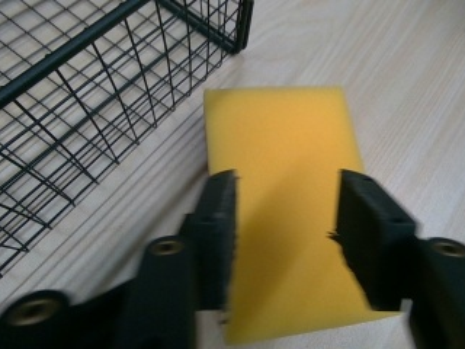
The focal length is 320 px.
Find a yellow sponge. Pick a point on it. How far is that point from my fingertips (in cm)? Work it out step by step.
Where the fingertips would meet: at (287, 195), depth ≈ 11.4 cm
Yellow sponge: at (279, 135), depth ≈ 14.3 cm
Forward = object depth - fingertip depth = 14.3 - 11.4 = 2.9 cm
Right of the fingertips ≈ -0.1 cm
Down from the fingertips ≈ -2.5 cm
Distance = sqrt(forward^2 + right^2 + down^2) = sqrt(2.9^2 + (-0.1)^2 + (-2.5)^2) = 3.8 cm
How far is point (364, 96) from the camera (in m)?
0.197
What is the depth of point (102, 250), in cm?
14.3
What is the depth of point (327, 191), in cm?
13.8
